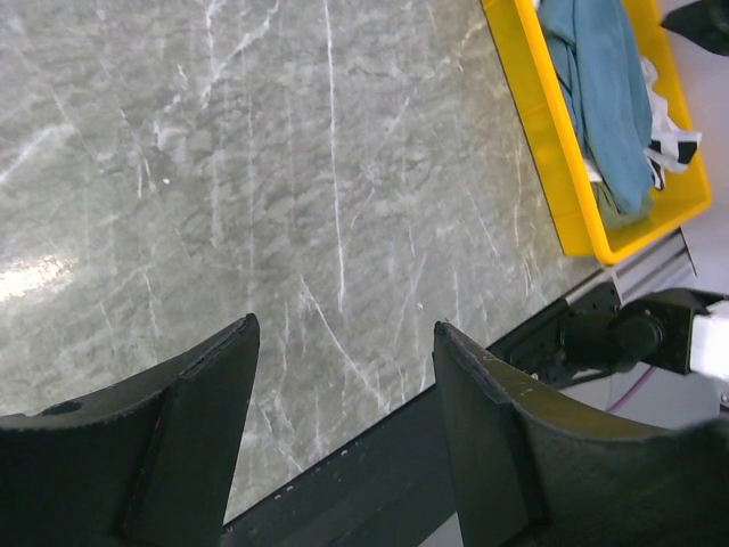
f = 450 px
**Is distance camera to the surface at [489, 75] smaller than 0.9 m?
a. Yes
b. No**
a

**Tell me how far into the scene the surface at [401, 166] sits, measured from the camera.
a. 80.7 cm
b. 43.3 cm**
b

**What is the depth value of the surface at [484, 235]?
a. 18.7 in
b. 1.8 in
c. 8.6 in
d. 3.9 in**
a

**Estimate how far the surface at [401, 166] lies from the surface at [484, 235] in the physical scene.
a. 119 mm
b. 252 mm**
a

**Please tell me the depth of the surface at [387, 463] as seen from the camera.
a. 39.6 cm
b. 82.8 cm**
a

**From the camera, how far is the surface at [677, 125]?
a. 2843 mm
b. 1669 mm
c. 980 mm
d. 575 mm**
d

